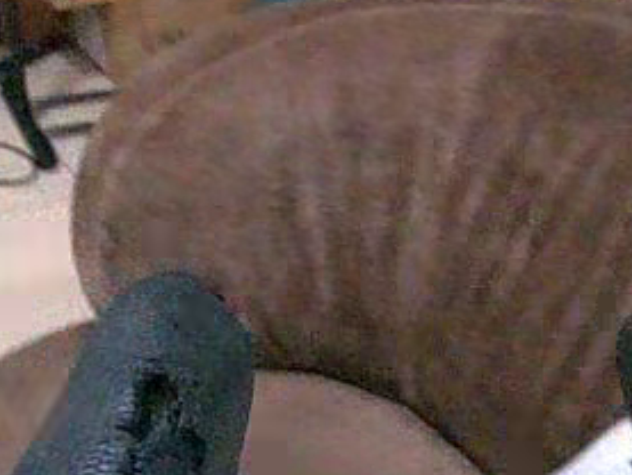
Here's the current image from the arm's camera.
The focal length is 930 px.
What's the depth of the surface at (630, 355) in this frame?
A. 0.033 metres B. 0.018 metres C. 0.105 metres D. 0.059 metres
C. 0.105 metres
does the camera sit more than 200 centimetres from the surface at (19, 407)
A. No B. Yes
A. No
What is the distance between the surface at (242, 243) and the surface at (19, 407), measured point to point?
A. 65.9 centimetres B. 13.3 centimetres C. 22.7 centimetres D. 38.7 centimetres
C. 22.7 centimetres
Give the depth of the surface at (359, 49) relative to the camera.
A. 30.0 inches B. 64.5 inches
A. 30.0 inches
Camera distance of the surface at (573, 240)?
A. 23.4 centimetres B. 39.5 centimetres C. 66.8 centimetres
C. 66.8 centimetres
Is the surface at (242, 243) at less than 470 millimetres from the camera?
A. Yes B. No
B. No
